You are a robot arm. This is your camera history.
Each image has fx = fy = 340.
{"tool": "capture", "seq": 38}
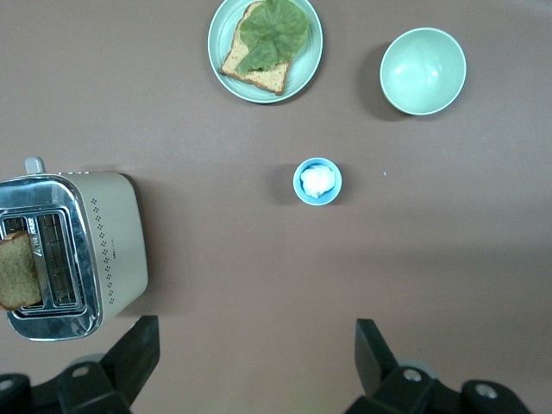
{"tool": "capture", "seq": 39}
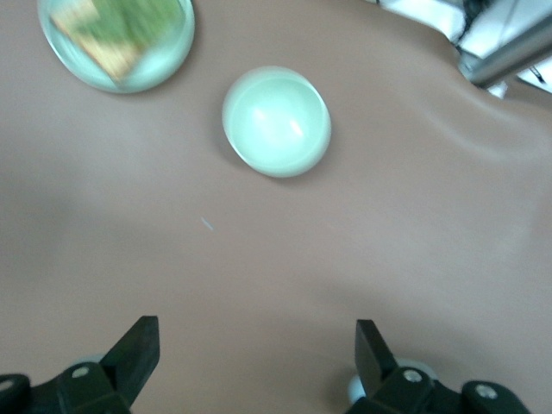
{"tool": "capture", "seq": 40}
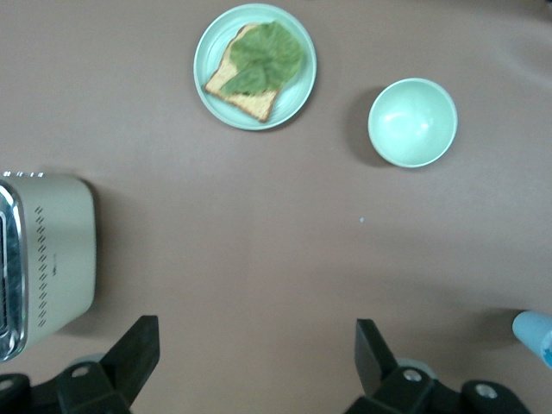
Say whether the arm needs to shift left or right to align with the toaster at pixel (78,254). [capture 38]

Left.

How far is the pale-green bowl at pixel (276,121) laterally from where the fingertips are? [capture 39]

Right by 0.6 centimeters.

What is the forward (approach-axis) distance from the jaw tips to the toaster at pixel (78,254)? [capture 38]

Roughly 31.8 centimeters.

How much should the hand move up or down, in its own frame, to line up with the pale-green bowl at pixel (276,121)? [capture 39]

Up by 16.2 centimeters.

